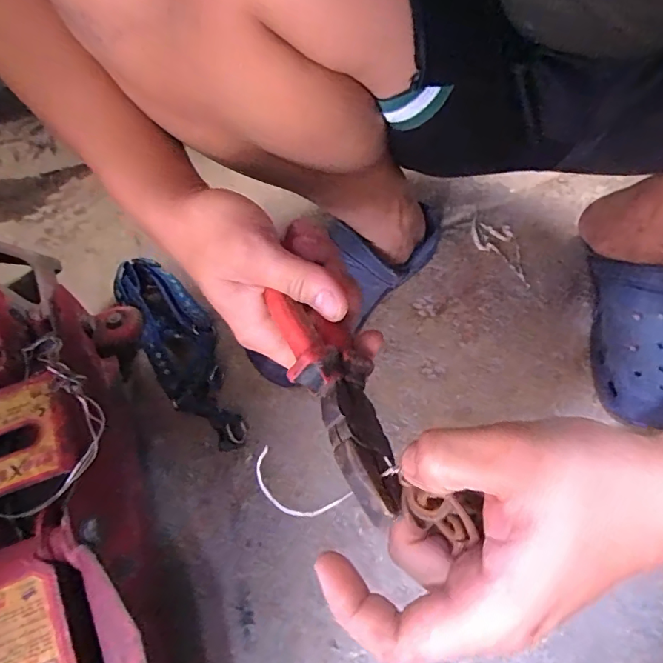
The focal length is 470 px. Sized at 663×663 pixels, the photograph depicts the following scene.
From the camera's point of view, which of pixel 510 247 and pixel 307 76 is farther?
pixel 510 247

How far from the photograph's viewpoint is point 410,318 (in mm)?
544

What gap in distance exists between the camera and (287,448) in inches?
18.98

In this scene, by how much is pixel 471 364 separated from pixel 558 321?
117 millimetres

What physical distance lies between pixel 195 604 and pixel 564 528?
13.86 inches

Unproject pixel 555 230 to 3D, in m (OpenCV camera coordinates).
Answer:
(0.285, -0.128, 0.600)

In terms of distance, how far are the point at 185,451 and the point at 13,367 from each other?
172 millimetres

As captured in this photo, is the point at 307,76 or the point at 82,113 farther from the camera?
the point at 82,113

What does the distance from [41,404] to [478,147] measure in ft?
1.457

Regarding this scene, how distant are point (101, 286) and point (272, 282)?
18.29 inches

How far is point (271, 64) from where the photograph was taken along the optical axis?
22.8 centimetres

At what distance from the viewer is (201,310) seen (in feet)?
1.871

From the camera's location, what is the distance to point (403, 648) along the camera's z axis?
0.590 ft

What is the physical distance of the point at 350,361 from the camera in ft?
0.853

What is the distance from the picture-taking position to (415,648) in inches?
7.02

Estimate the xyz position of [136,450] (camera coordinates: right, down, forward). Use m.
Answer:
(-0.197, 0.121, 0.482)

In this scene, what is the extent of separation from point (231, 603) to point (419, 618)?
284 mm

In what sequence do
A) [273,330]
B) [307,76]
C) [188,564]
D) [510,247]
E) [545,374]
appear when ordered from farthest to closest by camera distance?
[510,247] > [545,374] > [188,564] > [273,330] > [307,76]

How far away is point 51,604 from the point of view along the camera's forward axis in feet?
0.975

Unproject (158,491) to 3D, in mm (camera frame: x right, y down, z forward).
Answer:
(-167, 154, 460)

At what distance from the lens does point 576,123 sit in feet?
1.246

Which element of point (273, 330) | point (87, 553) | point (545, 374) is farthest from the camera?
point (545, 374)
